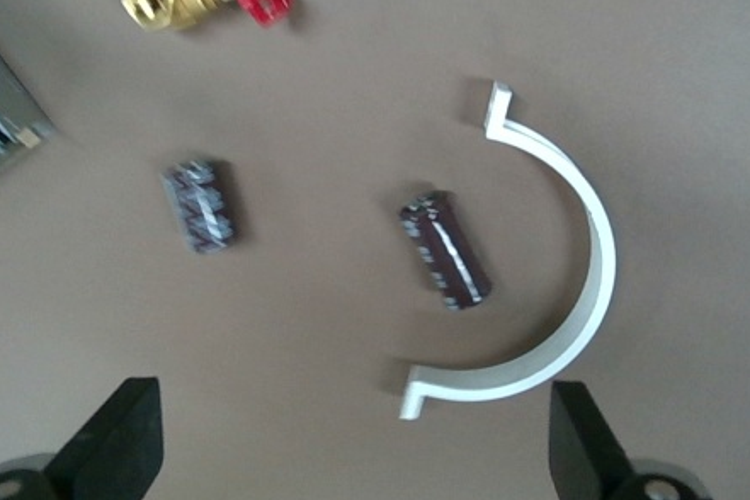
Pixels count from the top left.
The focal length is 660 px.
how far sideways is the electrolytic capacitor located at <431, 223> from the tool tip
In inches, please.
Right 1.1 inches.
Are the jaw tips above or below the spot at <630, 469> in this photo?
Above.
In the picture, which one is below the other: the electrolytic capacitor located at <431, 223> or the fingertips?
The fingertips.
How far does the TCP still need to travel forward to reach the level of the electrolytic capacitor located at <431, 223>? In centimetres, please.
19.1 centimetres.
